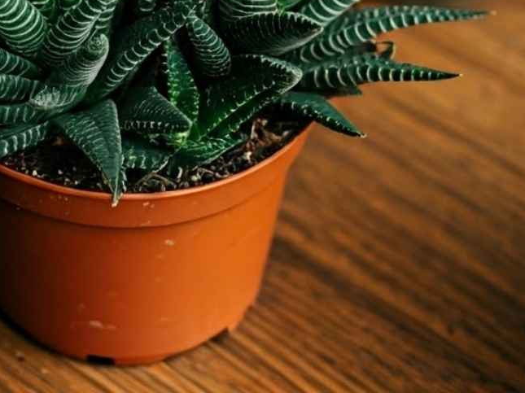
### How far back from the lens is the spot at (122, 18) in centimeters?
59.7

### How far back from the lens is the striped leaf located at (375, 25) in centimeters?
59.2

### How far back from the lens is the terracotta pot located at (125, 258) in centimeters?
59.5

